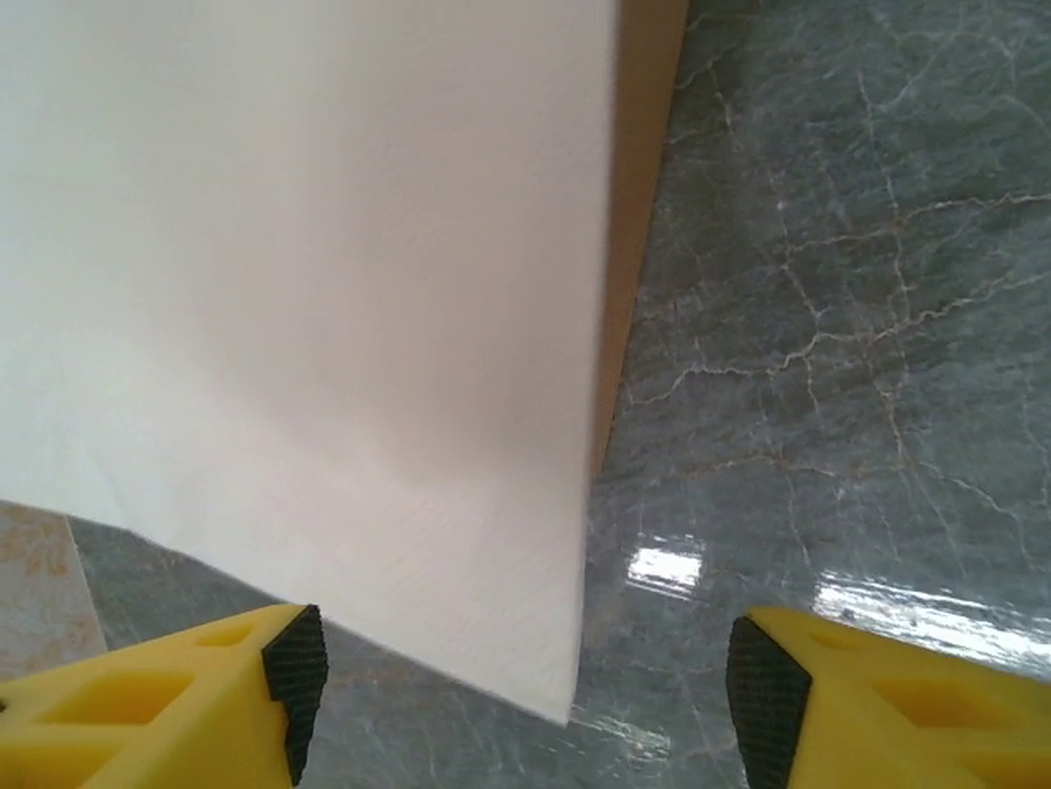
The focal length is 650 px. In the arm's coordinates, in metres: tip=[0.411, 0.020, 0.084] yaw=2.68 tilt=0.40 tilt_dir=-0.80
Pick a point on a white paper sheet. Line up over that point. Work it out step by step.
White paper sheet: at (329, 296)
Going straight down, the gripper lands at: (545, 602)
Error right in the picture ≈ -0.036 m
Error up in the picture ≈ 0.046 m
Picture right, in the arm's axes = (cos(yaw), sin(yaw)) = (cos(2.68), sin(2.68)) = (-0.895, 0.445)
Picture up, in the arm's axes = (-sin(yaw), cos(yaw)) = (-0.445, -0.895)
Move = error right × picture right + error up × picture up = -0.036 × (-0.895, 0.445) + 0.046 × (-0.445, -0.895) = (0.012, -0.057) m
New position = tip + move = (0.411, 0.020) + (0.012, -0.057) = (0.423, -0.037) m
Distance to move = √(0.012² + (-0.057)²) = 0.058 m
Lined up already (within 0.02 m)? 0.058 ≥ 0.02, so no
